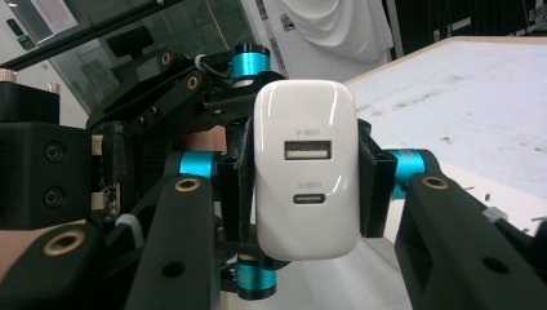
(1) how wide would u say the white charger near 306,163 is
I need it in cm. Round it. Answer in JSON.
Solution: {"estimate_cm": 3}
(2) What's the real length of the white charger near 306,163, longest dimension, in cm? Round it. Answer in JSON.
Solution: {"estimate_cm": 5}
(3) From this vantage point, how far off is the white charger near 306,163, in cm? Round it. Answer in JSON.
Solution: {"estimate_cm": 9}
